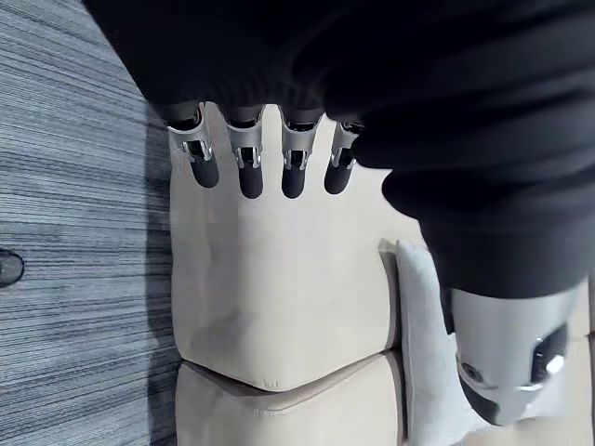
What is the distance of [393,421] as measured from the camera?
508 mm

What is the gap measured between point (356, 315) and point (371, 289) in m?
0.054

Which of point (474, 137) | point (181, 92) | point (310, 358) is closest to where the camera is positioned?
point (474, 137)

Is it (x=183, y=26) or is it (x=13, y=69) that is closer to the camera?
(x=183, y=26)

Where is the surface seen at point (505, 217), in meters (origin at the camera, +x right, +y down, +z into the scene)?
(0.043, -0.003, 0.061)

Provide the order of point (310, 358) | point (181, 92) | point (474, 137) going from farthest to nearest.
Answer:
point (310, 358), point (181, 92), point (474, 137)

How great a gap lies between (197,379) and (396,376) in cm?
37.3

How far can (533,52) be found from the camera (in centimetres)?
4.3

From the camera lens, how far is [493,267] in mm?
73

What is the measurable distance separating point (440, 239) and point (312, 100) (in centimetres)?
5.1

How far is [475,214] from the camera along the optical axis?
6.4 centimetres

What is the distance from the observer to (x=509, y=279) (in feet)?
0.238

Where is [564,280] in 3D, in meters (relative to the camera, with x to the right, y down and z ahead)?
(0.066, 0.012, 0.071)

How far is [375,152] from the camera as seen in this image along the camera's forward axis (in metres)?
0.072

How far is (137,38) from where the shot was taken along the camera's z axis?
63 millimetres

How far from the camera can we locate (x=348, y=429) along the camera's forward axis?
17.28 inches

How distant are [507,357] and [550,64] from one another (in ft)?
0.302

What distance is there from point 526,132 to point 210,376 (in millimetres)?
574

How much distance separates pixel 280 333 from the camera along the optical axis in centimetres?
40.4

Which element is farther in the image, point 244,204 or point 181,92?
point 244,204

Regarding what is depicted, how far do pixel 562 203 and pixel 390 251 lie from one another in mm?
477

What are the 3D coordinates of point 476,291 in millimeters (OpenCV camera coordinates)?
(50, 17, 81)

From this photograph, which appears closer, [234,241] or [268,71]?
[268,71]
